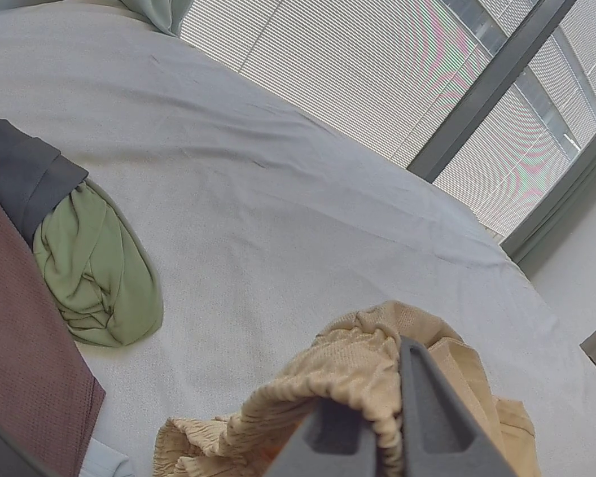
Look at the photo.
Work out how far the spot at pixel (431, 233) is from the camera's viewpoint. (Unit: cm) 79.2cm
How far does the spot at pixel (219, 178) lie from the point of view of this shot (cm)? 45.5cm
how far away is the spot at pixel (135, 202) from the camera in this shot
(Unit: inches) 13.1in
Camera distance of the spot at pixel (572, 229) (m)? 1.390m
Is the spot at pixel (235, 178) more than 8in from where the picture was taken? yep
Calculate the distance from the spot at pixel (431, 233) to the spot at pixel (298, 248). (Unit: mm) 522mm
